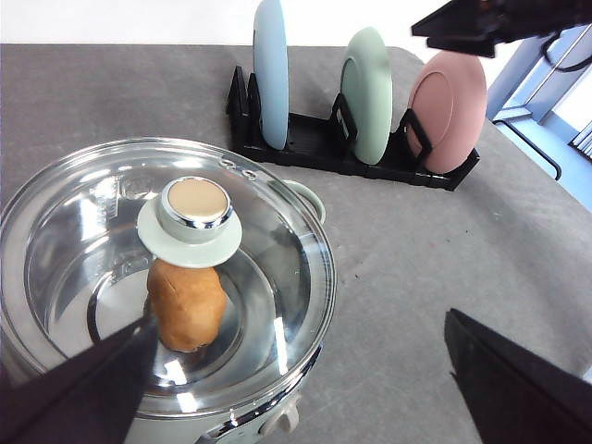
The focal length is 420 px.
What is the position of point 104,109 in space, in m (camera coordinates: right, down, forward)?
(-0.289, -0.158, 0.598)

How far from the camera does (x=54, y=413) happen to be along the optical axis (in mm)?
78

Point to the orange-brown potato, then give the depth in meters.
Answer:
[184, 310], 0.332 meters

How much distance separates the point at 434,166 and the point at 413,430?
0.423 metres

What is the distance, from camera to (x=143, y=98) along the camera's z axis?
0.644 m

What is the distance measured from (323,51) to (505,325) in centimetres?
70.3

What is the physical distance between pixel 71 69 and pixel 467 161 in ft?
2.109

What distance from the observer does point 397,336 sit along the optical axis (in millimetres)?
510

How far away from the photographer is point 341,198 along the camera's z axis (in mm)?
649

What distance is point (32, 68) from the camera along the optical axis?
60.6cm

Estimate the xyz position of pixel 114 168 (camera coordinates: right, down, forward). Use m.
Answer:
(-0.166, -0.045, 0.363)

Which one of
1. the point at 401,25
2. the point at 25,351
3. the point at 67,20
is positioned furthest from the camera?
the point at 401,25

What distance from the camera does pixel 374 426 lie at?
427mm

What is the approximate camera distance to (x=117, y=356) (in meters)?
0.099

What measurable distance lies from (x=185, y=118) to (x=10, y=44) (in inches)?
10.85

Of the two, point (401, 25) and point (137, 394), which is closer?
point (137, 394)

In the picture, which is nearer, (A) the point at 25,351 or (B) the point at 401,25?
(A) the point at 25,351

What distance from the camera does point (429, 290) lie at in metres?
0.579
